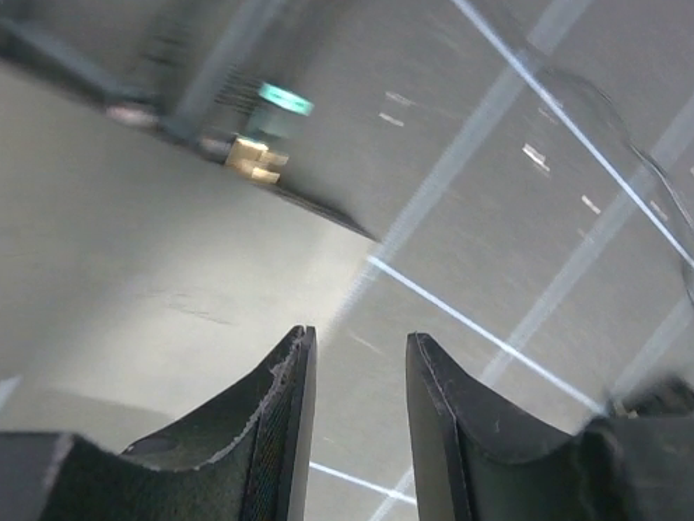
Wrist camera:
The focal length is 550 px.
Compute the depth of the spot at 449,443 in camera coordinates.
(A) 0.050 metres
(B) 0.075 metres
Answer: B
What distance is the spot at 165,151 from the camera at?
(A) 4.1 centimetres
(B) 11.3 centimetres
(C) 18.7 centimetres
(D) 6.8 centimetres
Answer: C
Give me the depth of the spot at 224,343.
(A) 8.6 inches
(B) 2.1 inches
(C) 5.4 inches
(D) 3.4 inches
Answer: A
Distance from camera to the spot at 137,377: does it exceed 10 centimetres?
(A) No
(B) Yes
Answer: B
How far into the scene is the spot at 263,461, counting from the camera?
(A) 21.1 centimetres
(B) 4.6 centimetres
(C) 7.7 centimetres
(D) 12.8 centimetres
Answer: C
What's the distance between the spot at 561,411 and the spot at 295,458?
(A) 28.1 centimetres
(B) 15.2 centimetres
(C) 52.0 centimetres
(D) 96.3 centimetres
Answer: A
